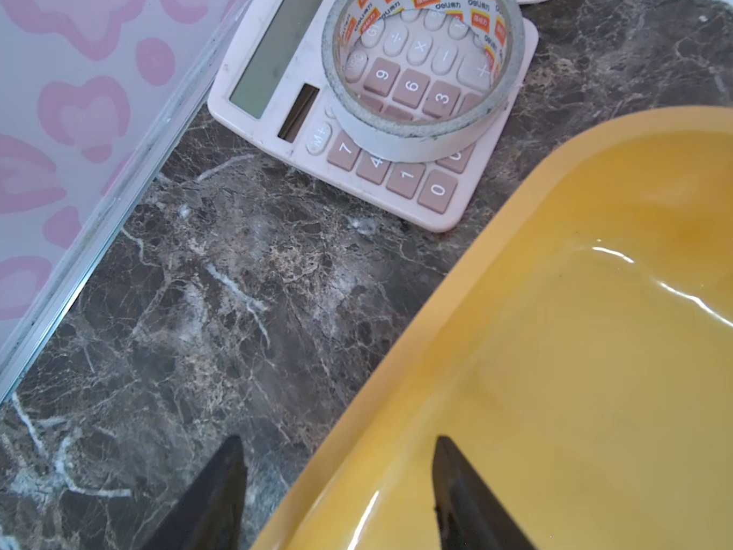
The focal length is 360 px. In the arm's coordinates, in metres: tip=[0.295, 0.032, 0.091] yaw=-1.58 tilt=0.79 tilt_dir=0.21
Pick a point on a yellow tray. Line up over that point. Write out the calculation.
Yellow tray: pixel (629, 352)
Where the gripper would land: (345, 445)
Error right in the picture: about 0.108 m
Error up in the picture: about 0.025 m
Picture right, in the arm's axes = (cos(yaw), sin(yaw)) = (cos(-1.58), sin(-1.58)) = (-0.009, -1.000)
Picture up, in the arm's axes = (-sin(yaw), cos(yaw)) = (1.000, -0.009)
Move = error right * picture right + error up * picture up = 0.108 * (-0.009, -1.000) + 0.025 * (1.000, -0.009) = (0.024, -0.108) m
Goal = tip + move = (0.295, 0.032) + (0.024, -0.108) = (0.319, -0.076) m
Distance to move = sqrt(0.024^2 + (-0.108)^2) = 0.111 m
Lined up already (within 0.02 m)? 0.111 >= 0.02, so no
